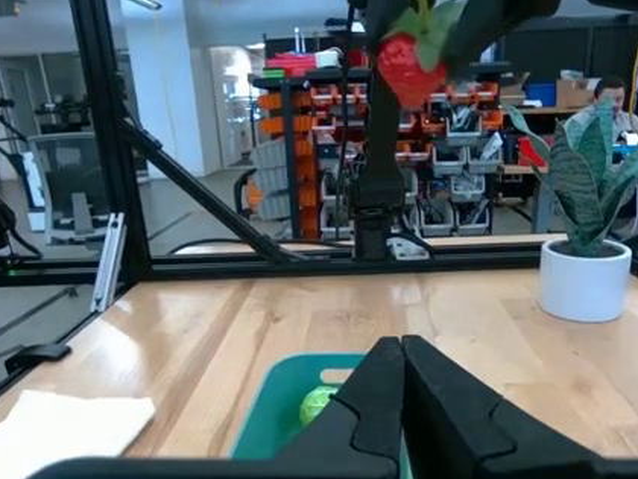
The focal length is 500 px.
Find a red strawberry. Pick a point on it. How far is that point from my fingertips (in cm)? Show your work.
Where the fingertips would meet: pixel (397, 355), depth: about 10.9 cm
Red strawberry: pixel (413, 84), depth: about 20.6 cm
Forward = object depth - fingertip depth = 20.6 - 10.9 = 9.7 cm
Right of the fingertips: about 1.7 cm
Down from the fingertips: about -9.6 cm
Straight-line distance = sqrt(forward^2 + right^2 + down^2) = sqrt(9.7^2 + 1.7^2 + (-9.6)^2) = 13.8 cm
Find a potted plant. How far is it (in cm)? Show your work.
Pixel: (585, 260)
Edges: (603, 101), (623, 308)
Size in pixels = sqrt((623 - 603)^2 + (308 - 101)^2) = 208 px
True size: about 22.9 cm
Distance from the camera = focal length * true size / size in pixels = 500 * 22.9 / 208 = 55.0 cm
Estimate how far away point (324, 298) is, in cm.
65.8
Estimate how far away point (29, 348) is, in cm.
53.5
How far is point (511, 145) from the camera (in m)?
2.24
